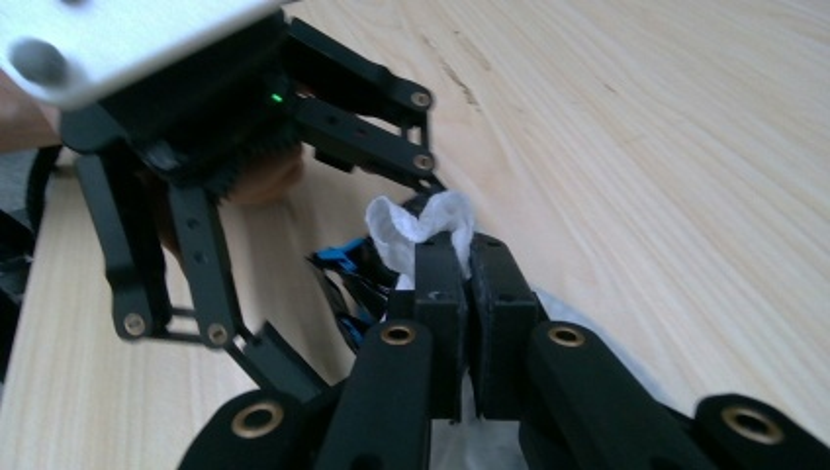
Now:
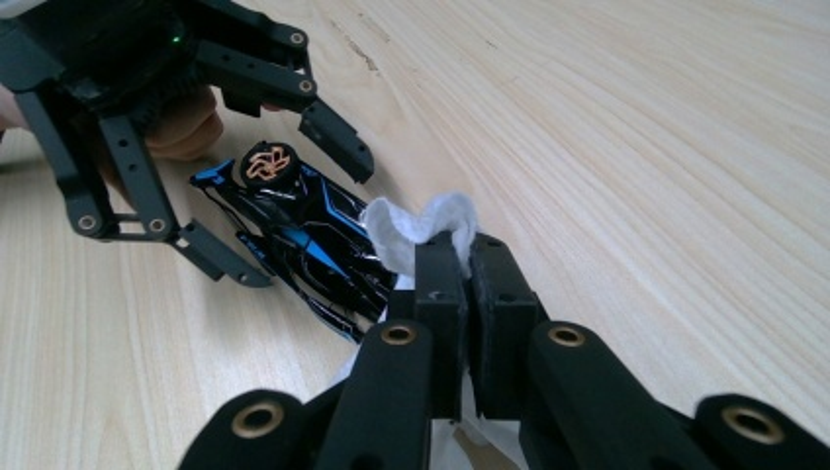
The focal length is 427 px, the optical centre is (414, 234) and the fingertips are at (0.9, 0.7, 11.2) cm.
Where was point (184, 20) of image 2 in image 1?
[289, 72]
